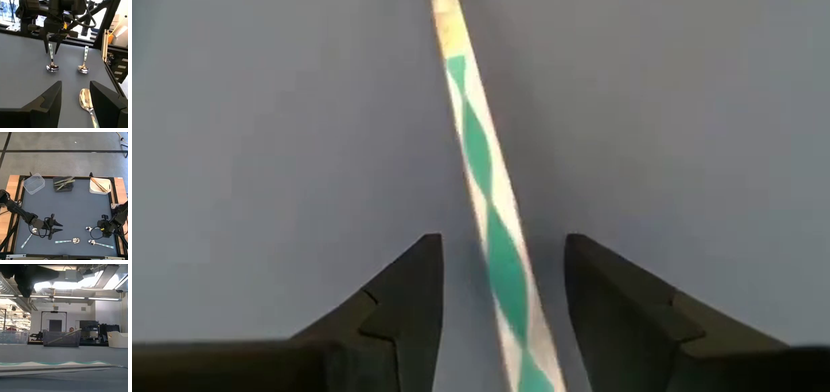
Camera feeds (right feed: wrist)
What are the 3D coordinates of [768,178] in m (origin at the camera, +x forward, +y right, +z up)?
(0.115, 0.075, 0.004)

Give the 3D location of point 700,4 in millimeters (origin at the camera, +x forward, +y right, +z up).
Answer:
(112, 57, 50)

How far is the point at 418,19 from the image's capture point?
0.385ft

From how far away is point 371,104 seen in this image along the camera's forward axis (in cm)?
12.0

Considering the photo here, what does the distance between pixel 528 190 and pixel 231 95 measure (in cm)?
9.0

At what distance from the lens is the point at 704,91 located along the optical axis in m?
0.114

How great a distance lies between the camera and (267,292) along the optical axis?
0.127 metres

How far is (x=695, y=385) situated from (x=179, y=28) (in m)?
0.153

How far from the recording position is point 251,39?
4.78 inches

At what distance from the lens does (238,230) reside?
12.6 centimetres

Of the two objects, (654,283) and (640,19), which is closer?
(654,283)

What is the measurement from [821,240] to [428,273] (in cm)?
10.3

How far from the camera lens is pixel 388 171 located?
12.2cm

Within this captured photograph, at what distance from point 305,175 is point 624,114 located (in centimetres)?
9.0

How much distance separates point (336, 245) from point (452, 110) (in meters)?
0.051

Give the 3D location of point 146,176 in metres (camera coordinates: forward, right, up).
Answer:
(0.127, -0.102, 0.006)

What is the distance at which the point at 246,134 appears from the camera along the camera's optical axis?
124mm

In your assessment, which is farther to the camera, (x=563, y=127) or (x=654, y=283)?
(x=563, y=127)

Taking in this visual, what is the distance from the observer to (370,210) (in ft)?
0.403

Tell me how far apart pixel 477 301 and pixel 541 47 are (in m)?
0.072
